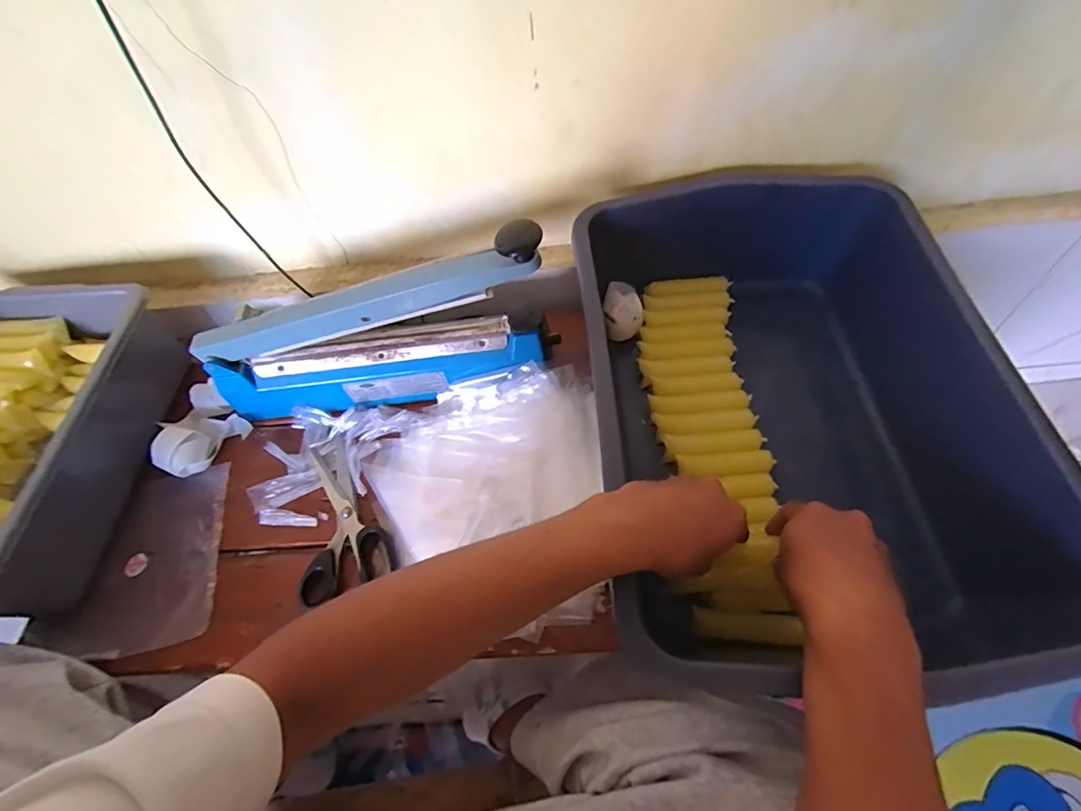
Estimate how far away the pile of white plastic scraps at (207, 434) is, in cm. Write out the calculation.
Opposite edges: (155, 467), (228, 403)
Real size ≈ 11.9 cm
Apparent size = √((228 - 155)² + (467 - 403)²) = 97 px
Focal length ≈ 470 px
Distance from the camera = focal length · real size / apparent size = 470 · 11.9 / 97 = 57.7 cm
